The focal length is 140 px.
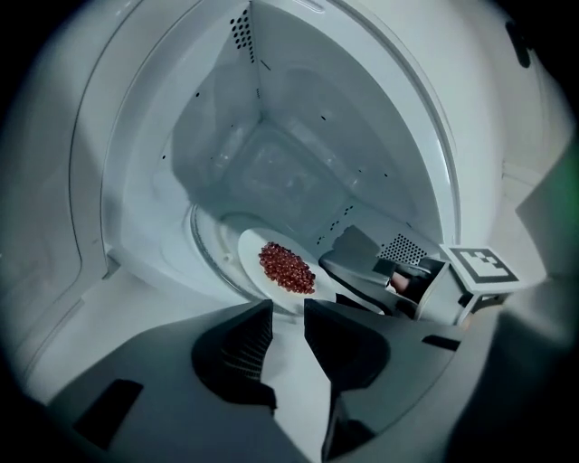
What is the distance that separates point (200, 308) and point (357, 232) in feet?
0.948

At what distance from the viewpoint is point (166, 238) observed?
0.321 ft

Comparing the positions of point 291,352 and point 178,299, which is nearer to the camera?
point 178,299

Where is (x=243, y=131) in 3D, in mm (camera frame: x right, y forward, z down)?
(-91, 223, -198)

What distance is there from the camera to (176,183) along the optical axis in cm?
13.4

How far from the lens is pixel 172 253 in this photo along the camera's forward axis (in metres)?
0.095

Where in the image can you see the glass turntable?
(212, 249)

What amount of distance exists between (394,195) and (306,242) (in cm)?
24.2

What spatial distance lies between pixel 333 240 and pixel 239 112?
31.7 cm

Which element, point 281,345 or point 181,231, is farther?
point 281,345

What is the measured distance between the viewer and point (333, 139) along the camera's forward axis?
0.633 feet

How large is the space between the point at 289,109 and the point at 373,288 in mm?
255

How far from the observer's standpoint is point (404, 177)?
13.8cm

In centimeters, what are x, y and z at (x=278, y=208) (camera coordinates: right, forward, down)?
(-3.1, 33.8, -6.2)

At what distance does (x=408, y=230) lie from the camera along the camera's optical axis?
179mm

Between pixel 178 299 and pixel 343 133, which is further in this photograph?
pixel 343 133

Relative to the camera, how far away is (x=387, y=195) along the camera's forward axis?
19.9cm

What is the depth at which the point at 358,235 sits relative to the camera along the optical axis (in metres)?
0.265
